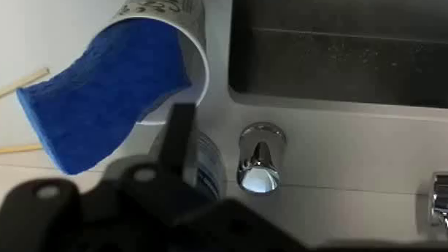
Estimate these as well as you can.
Not the length, the width: how wide is the chrome knob @ x=262, y=141? In cm, please. Leave out the unit. 3.9
